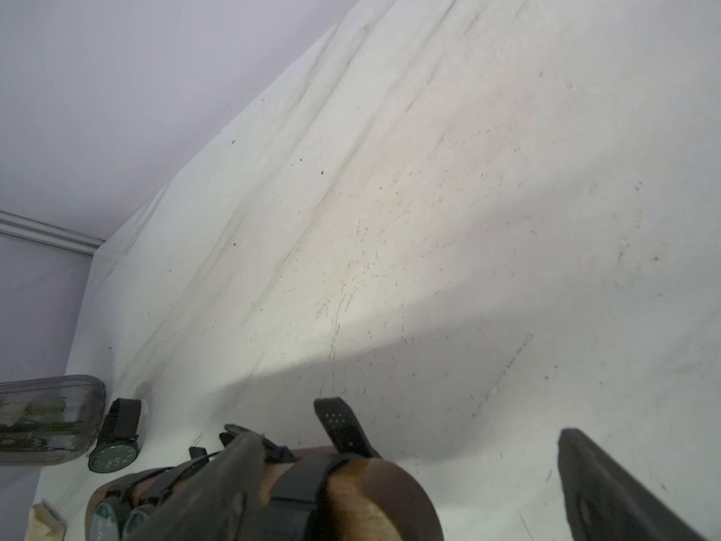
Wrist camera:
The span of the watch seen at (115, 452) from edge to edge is 47 mm.
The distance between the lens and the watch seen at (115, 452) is 350 mm.
